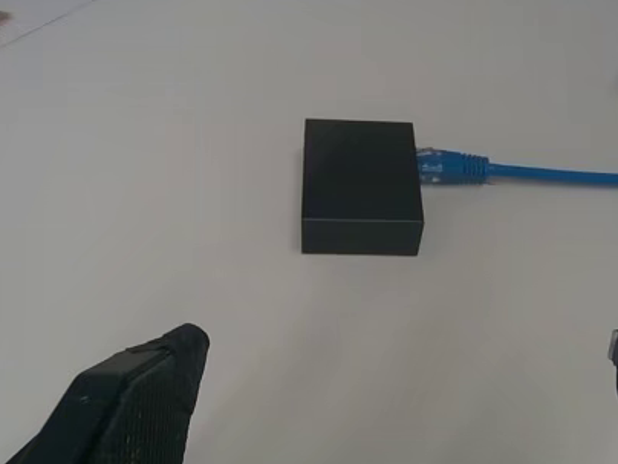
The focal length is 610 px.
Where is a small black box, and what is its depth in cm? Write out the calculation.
Pixel: (363, 195)
Endpoints: (304, 186), (420, 188)
Size in pixels = √((420 - 304)² + (188 - 186)²) = 116 px
Actual size ≈ 4.2 cm
Distance = focal length · actual size / size in pixels = 610 · 4.2 / 116 = 22.1 cm
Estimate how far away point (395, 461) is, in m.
0.174
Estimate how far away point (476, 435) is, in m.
0.178
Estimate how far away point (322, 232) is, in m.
0.213
